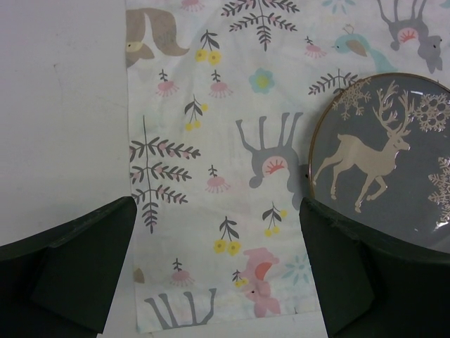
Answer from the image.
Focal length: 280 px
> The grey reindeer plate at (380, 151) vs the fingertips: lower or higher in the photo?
higher
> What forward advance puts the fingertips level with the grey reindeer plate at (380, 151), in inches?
4.8 in
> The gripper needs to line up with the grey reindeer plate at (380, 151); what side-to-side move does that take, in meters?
0.173 m right
